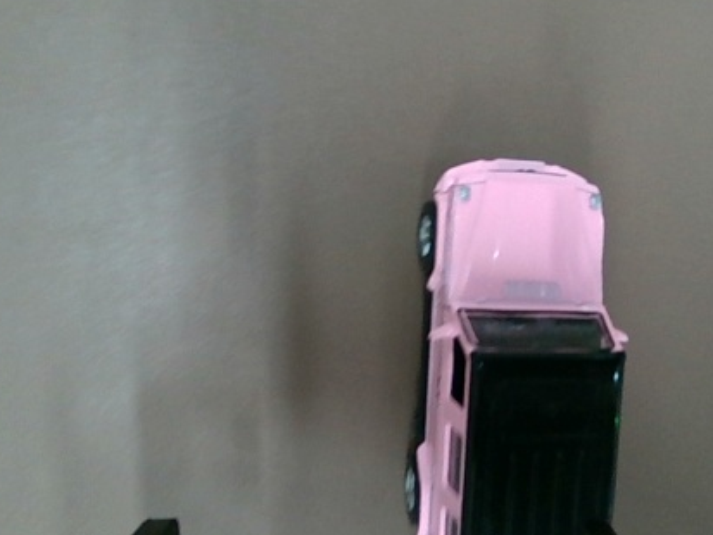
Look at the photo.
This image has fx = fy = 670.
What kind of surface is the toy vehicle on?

The toy vehicle is on a plain greyish-brown surface.

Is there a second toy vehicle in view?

No, only one.

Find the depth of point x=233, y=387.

207 millimetres, roughly.

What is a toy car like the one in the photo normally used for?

Playing with or displaying

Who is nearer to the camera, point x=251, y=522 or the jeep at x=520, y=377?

the jeep at x=520, y=377

